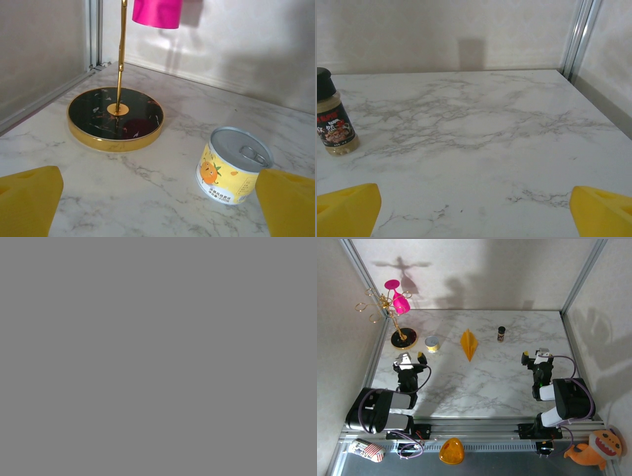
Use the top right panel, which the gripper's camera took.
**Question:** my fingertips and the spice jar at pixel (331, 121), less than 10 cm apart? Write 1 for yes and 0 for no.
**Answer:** 0

